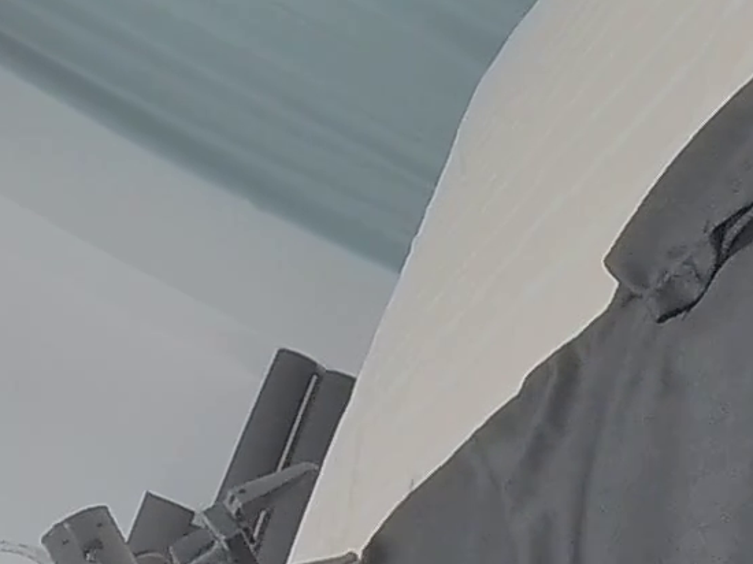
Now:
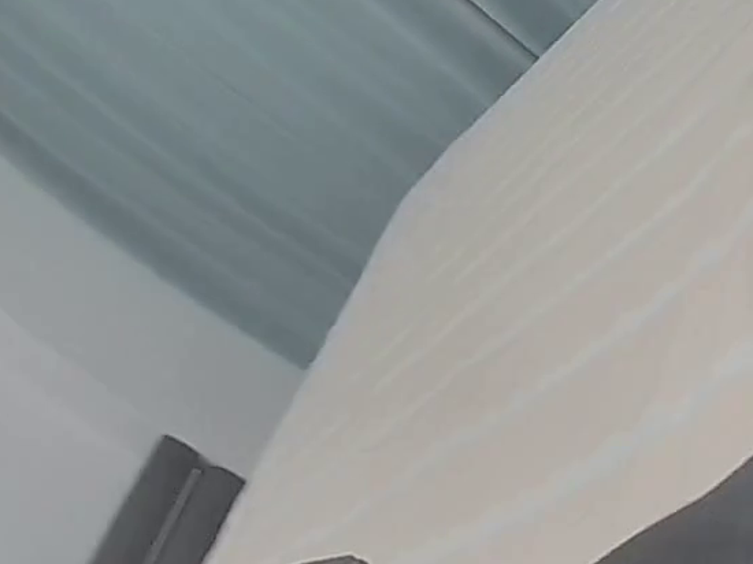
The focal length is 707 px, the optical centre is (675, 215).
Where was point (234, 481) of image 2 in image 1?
[348, 379]
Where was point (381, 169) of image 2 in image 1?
[452, 68]
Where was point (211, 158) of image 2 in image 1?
[291, 83]
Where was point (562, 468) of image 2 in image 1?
[637, 175]
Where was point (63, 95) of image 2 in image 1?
[143, 48]
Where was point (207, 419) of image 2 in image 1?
[320, 329]
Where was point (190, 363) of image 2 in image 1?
[296, 279]
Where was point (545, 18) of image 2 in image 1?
out of view
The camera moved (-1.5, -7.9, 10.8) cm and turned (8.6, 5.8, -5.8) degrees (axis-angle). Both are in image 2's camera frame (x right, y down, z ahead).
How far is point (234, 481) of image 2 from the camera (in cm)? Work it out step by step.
Same point in image 1: (348, 379)
Lens distortion: too large to triangulate
Depth by eye ≈ 203.1 cm
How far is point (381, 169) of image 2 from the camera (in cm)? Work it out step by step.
Same point in image 1: (452, 68)
Lens distortion: too large to triangulate
Depth by eye ≈ 181.9 cm
